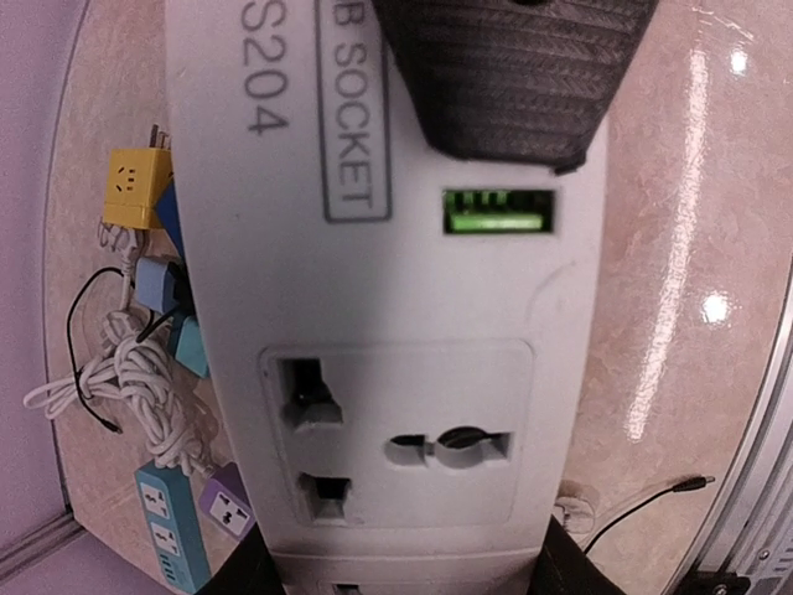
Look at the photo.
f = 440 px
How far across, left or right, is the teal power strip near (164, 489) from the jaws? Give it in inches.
Probably 8.6in left.
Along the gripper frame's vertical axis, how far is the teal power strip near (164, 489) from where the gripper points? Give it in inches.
Go 8.8in down.
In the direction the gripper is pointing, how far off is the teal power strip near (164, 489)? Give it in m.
0.169m ahead.
